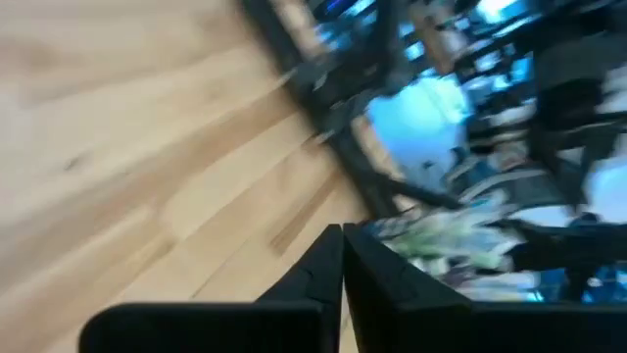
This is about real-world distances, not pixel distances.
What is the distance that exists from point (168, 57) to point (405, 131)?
9.498 ft

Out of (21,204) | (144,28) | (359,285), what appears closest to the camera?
(359,285)

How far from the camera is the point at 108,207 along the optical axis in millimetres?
258

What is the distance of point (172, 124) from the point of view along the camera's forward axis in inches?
12.91

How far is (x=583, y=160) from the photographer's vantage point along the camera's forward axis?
285mm

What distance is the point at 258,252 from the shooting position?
35.2cm

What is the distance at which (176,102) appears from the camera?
34.0 centimetres

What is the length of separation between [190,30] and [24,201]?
0.873ft

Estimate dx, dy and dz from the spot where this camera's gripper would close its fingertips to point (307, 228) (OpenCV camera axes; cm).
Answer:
(-2.1, 4.6, 31.3)

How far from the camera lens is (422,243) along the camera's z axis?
1.319 feet

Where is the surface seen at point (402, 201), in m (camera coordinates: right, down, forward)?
(0.160, 0.041, 0.589)

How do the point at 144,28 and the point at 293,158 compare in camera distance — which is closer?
the point at 144,28

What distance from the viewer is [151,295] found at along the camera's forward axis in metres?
0.259

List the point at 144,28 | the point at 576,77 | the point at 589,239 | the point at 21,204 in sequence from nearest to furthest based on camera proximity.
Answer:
1. the point at 21,204
2. the point at 576,77
3. the point at 144,28
4. the point at 589,239

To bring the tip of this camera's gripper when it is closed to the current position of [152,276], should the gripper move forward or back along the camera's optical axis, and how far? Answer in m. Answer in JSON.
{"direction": "forward", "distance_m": 0.155}

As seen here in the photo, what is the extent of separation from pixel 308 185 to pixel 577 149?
0.303 metres

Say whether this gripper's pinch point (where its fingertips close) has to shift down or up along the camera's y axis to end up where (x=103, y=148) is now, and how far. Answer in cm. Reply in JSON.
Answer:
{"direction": "up", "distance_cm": 4.6}

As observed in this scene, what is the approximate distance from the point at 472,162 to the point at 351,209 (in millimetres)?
2053

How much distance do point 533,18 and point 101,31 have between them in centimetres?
44.1

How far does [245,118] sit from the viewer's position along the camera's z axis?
40.9 centimetres

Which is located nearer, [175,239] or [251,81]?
[175,239]

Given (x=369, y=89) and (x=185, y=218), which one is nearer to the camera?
(x=185, y=218)

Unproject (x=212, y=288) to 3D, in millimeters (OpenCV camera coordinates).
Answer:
(-98, 103, 299)

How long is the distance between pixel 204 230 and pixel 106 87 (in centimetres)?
16.0

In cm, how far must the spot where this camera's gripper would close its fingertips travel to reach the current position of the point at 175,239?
23.0

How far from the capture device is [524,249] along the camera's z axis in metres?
0.455

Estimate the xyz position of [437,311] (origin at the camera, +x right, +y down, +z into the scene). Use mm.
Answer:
(17, 18, 43)
